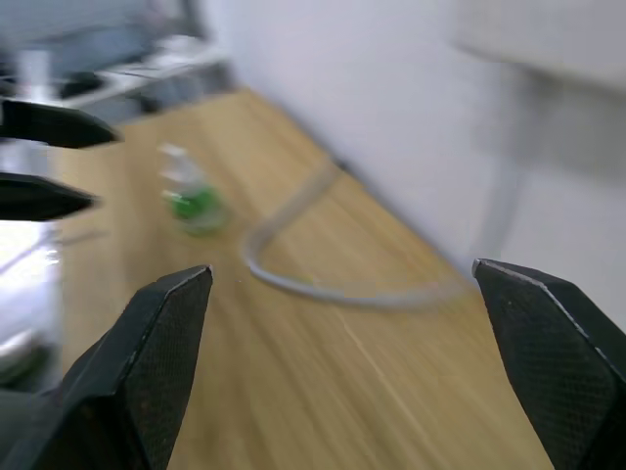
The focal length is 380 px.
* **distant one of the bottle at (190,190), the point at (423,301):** the bottle at (190,190)
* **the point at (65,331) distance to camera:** 33 cm
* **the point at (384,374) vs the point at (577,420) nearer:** the point at (577,420)
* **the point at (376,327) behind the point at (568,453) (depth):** 24 cm
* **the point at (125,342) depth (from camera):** 6 cm
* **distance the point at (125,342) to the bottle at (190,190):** 35 cm
